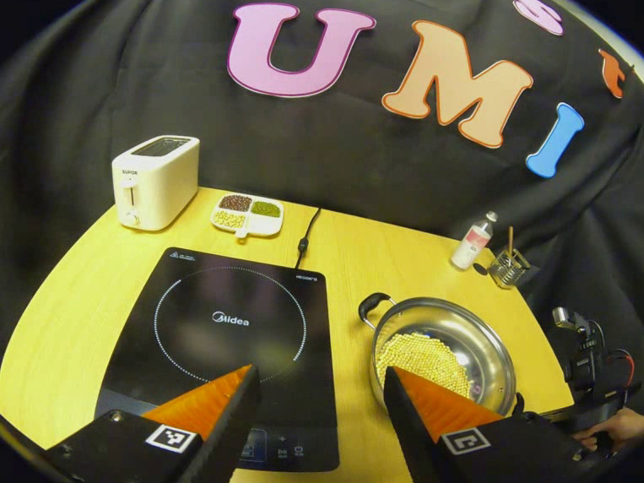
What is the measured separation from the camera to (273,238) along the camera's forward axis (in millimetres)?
544

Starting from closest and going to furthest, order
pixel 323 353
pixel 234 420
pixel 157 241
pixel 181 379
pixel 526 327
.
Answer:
pixel 234 420 → pixel 181 379 → pixel 323 353 → pixel 157 241 → pixel 526 327

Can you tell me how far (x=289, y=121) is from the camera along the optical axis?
1.772ft

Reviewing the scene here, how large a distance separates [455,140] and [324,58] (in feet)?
1.236

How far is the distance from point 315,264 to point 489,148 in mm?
564

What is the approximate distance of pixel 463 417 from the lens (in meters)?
0.078

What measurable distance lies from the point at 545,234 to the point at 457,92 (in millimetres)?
699

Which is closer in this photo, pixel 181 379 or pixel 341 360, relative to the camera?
pixel 181 379

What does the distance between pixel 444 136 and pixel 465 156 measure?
0.295 feet

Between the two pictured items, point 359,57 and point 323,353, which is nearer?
point 323,353

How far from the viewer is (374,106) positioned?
1.712 ft

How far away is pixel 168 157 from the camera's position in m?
0.402

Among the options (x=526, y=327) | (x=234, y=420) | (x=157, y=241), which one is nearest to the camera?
(x=234, y=420)

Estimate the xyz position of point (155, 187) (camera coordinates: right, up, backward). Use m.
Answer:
(-0.284, 0.109, -0.393)

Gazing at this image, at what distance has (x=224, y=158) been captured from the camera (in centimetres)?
58.5

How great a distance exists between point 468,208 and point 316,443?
747mm

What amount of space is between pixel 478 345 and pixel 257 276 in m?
0.383

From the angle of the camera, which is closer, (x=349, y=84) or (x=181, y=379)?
(x=181, y=379)

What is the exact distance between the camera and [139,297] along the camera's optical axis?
277 mm

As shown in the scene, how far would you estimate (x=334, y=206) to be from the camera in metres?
0.689

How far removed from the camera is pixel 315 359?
286 mm

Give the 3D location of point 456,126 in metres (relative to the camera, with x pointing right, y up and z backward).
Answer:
(0.319, 0.321, -0.538)

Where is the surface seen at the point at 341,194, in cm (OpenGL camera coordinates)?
(4.9, 13.4, -66.9)
